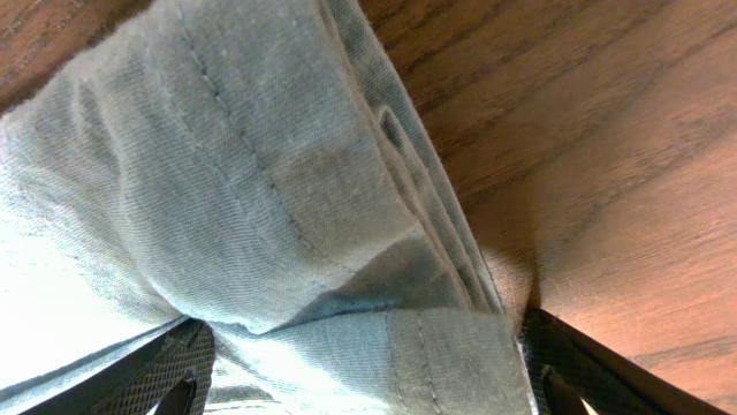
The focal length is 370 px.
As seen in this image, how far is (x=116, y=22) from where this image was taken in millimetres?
65

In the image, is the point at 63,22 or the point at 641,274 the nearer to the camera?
the point at 63,22

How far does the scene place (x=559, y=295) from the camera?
0.090 metres

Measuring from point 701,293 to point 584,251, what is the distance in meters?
0.033

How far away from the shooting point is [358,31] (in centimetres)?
6.3

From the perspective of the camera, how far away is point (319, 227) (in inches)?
2.84

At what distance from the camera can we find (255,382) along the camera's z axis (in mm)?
101

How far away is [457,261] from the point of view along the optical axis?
0.267ft

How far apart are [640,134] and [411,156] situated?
0.148ft

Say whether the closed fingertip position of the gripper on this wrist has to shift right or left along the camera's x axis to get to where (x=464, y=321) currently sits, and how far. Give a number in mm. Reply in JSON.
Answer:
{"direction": "right", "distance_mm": 22}

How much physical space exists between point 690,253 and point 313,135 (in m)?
0.088

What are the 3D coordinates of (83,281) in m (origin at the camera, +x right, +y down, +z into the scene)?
(-0.067, 0.018, 0.088)

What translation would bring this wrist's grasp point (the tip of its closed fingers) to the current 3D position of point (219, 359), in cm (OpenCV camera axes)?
(-3.9, 0.6, 0.5)

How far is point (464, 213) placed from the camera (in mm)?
80

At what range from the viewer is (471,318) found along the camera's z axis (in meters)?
0.082

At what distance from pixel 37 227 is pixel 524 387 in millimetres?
116

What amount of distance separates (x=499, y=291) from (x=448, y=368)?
0.072 ft

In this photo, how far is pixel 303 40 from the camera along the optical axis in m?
0.060

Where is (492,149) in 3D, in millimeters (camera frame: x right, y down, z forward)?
(25, -11, 74)

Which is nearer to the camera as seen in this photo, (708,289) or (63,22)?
(63,22)

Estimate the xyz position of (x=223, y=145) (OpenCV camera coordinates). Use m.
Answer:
(-0.025, -0.011, 0.067)

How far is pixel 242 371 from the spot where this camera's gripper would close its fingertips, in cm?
3.4

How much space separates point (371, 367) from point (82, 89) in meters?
0.079
